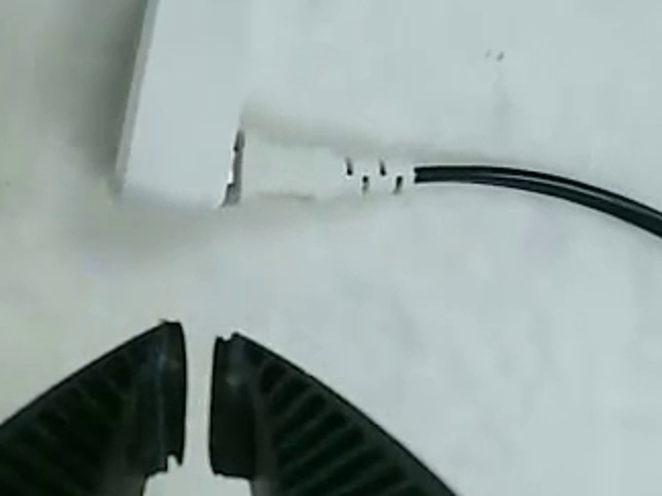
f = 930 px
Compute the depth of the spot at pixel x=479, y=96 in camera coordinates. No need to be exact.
About 8 in.

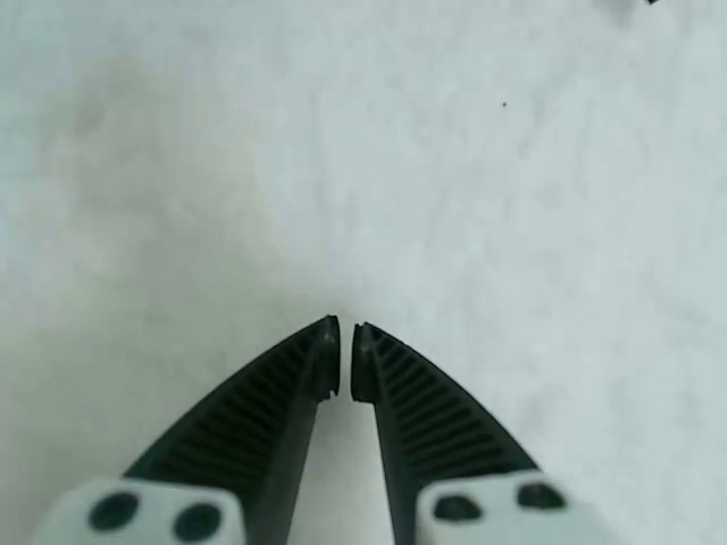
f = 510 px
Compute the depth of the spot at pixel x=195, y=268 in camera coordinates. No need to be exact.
About 6 in.

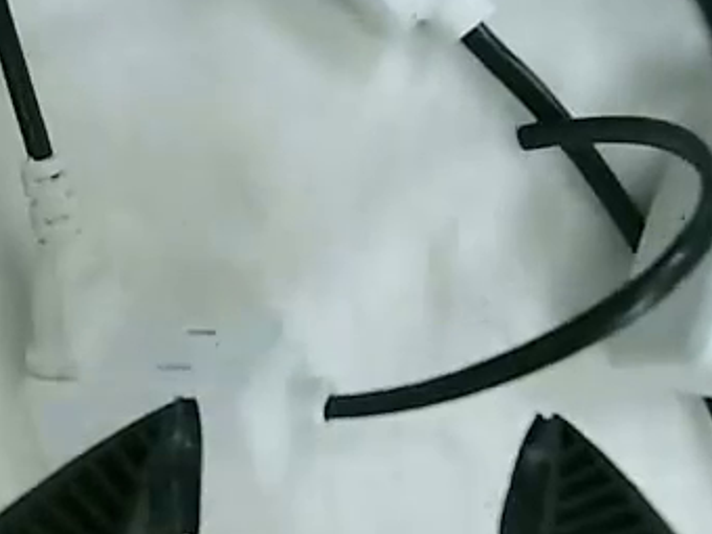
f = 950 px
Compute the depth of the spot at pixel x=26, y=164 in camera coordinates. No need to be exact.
About 7 in.

